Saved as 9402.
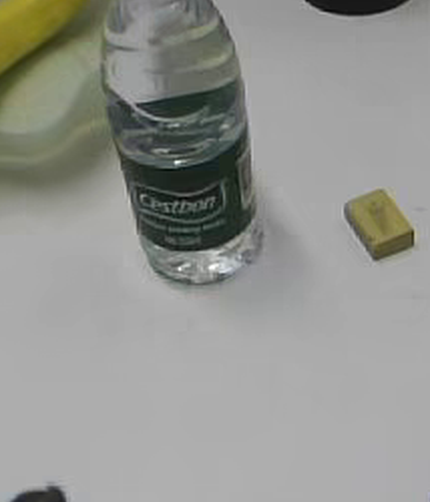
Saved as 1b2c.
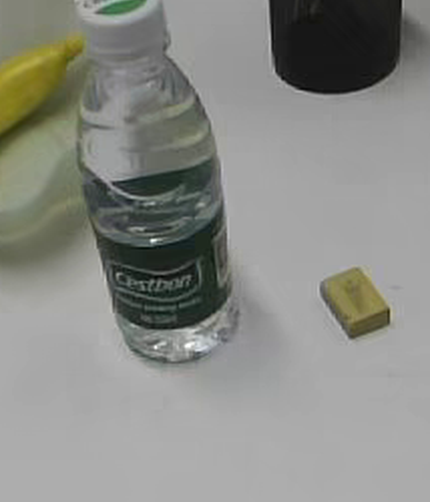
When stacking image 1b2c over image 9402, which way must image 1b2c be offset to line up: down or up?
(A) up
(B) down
A
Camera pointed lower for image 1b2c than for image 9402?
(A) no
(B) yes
A
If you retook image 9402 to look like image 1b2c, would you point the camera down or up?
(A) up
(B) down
A
